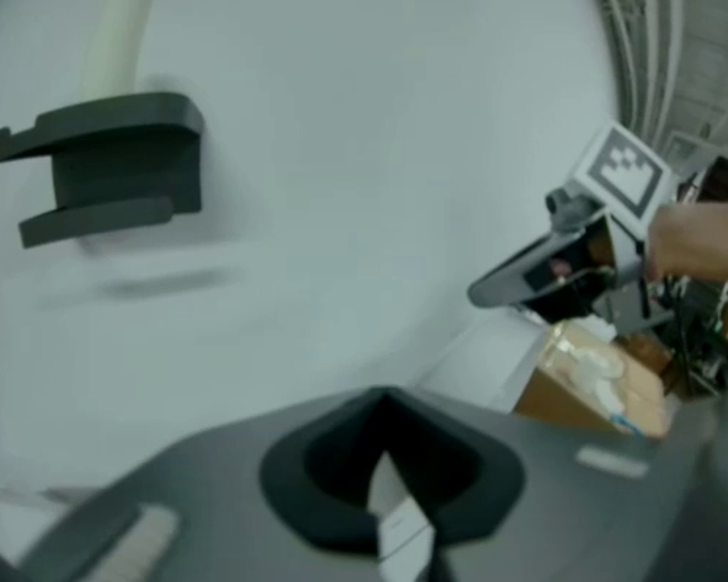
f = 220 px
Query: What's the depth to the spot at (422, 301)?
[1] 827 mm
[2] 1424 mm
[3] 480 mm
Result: 3
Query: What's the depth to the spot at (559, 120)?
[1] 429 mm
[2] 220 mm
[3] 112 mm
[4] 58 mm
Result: 1
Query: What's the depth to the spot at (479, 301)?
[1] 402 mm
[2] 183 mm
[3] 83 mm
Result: 2
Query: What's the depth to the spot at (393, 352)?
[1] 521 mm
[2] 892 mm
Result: 1
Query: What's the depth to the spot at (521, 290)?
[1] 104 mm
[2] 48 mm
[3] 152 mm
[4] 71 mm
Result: 3
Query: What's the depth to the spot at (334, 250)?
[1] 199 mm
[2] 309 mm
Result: 2
